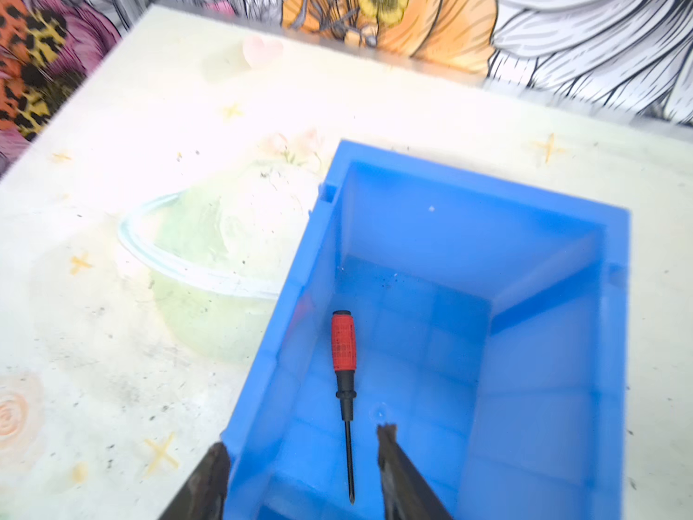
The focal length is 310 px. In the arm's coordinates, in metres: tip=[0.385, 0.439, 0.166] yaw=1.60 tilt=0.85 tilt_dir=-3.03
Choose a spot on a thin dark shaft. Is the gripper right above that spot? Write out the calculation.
Thin dark shaft: pixel (344, 421)
Spot straight below the gripper: (320, 428)
Offset right in the image ≈ 0.018 m
Offset up in the image ≈ 0.004 m
Image right, in the arm's axes = (cos(yaw), sin(yaw)) = (cos(1.60), sin(1.60)) = (-0.029, 1.000)
Image up, in the arm's axes = (-sin(yaw), cos(yaw)) = (-1.000, -0.029)
Move = offset right × image right + offset up × image up = 0.018 × (-0.029, 1.000) + 0.004 × (-1.000, -0.029) = (-0.005, 0.018) m
New position = tip + move = (0.385, 0.439) + (-0.005, 0.018) = (0.380, 0.457) m
Length of the move = √((-0.005)² + 0.018²) = 0.019 m
Lined up (within 0.02 m)? 0.019 < 0.02, so yes
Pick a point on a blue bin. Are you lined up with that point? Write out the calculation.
Blue bin: pixel (475, 270)
Spot straight below the gripper: (320, 428)
Offset right in the image ≈ 0.117 m
Offset up in the image ≈ 0.100 m
Image right, in the arm's axes = (cos(yaw), sin(yaw)) = (cos(1.60), sin(1.60)) = (-0.029, 1.000)
Image up, in the arm's axes = (-sin(yaw), cos(yaw)) = (-1.000, -0.029)
Move = offset right × image right + offset up × image up = 0.117 × (-0.029, 1.000) + 0.100 × (-1.000, -0.029) = (-0.103, 0.114) m
New position = tip + move = (0.385, 0.439) + (-0.103, 0.114) = (0.282, 0.553) m
Length of the move = √((-0.103)² + 0.114²) = 0.154 m
Lined up (within 0.02 m)? 0.154 ≥ 0.02, so no
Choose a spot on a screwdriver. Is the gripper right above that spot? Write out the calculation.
Screwdriver: pixel (341, 320)
Spot straight below the gripper: (320, 428)
Offset right in the image ≈ 0.018 m
Offset up in the image ≈ 0.072 m
Image right, in the arm's axes = (cos(yaw), sin(yaw)) = (cos(1.60), sin(1.60)) = (-0.029, 1.000)
Image up, in the arm's axes = (-sin(yaw), cos(yaw)) = (-1.000, -0.029)
Move = offset right × image right + offset up × image up = 0.018 × (-0.029, 1.000) + 0.072 × (-1.000, -0.029) = (-0.073, 0.016) m
New position = tip + move = (0.385, 0.439) + (-0.073, 0.016) = (0.312, 0.455) m
Length of the move = √((-0.073)² + 0.016²) = 0.075 m
Lined up (within 0.02 m)? 0.075 ≥ 0.02, so no
